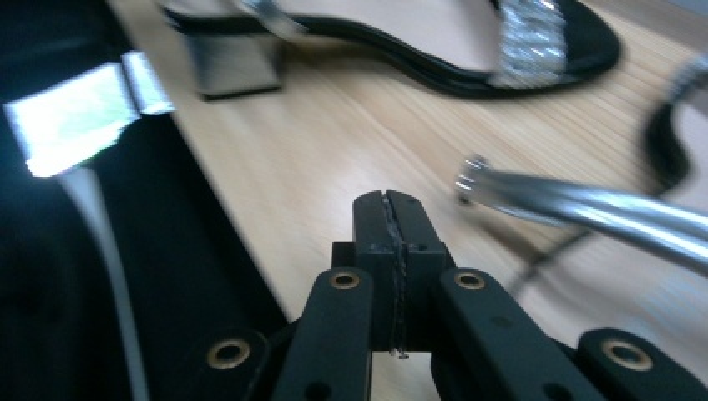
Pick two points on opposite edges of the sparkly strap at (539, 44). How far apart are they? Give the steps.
Real size: about 3.3 cm
Opposite edges: (501, 44), (565, 44)
Apparent size = 565 - 501 = 64 px
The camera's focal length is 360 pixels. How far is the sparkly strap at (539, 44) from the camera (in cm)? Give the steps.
Distance = focal length * real size / apparent size = 360 * 3.3 / 64 = 18.6 cm
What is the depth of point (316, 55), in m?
0.228
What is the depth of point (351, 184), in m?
0.171
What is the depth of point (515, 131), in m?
0.184
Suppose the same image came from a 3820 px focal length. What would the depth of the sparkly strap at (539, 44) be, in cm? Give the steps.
Distance = focal length * real size / apparent size = 3820 * 3.3 / 64 = 197.0 cm
